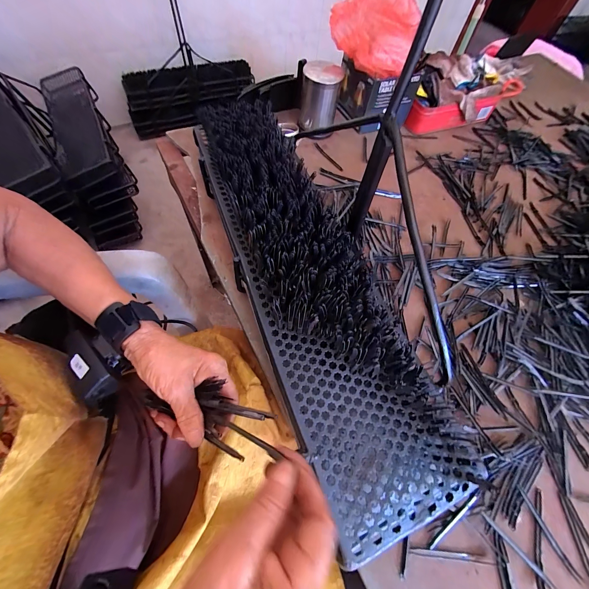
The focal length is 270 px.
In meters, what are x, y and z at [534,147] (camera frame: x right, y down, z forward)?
(0.547, -0.334, 0.618)

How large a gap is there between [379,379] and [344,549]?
0.455 feet

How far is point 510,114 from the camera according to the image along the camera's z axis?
70.1 centimetres

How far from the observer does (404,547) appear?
0.925 ft

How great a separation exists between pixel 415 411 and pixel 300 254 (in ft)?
0.65

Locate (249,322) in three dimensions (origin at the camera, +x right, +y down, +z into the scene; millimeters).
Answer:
(-64, 40, 386)

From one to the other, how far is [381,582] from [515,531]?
0.16 m

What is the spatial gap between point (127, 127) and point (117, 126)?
5.4 cm

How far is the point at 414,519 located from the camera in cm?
22.0

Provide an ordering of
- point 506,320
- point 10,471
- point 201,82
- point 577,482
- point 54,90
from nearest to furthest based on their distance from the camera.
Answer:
point 10,471, point 577,482, point 506,320, point 54,90, point 201,82

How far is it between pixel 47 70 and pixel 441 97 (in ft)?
4.64

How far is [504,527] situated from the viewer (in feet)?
0.98

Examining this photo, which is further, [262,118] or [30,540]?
[262,118]

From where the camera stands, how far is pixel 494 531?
0.29 m

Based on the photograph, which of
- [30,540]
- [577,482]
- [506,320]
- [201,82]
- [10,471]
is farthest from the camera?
[201,82]

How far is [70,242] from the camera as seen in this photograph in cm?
27.2

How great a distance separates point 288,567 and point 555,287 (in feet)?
1.79

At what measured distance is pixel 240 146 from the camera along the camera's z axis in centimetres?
39.4

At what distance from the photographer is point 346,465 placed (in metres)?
0.24

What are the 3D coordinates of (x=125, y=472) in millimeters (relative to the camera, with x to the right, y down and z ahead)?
(-167, 176, 267)

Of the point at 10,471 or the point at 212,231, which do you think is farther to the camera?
the point at 212,231

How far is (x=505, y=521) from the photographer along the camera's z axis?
0.989 ft

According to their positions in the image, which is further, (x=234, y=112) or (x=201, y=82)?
(x=201, y=82)
